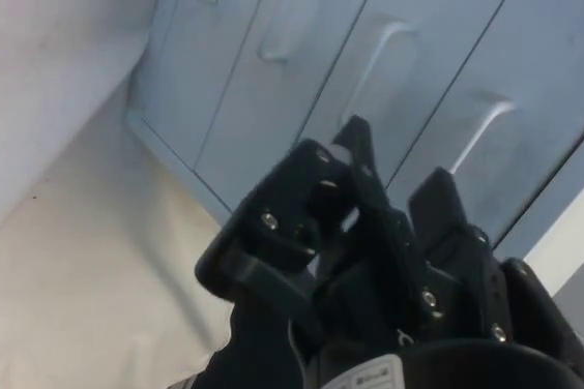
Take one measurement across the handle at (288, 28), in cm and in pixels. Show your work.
Real size ≈ 2.4 cm
Endpoints: (272, 20), (305, 37)
Apparent size = √((305 - 272)² + (37 - 20)²) = 37 px
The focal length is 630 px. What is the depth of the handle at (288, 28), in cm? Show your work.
Depth = focal length · real size / apparent size = 630 · 2.4 / 37 = 40.9 cm
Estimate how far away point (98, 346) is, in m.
0.787
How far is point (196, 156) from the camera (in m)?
0.501
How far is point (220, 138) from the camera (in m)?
0.479
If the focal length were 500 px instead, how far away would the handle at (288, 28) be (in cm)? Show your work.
Depth = focal length · real size / apparent size = 500 · 2.4 / 37 = 32.4 cm
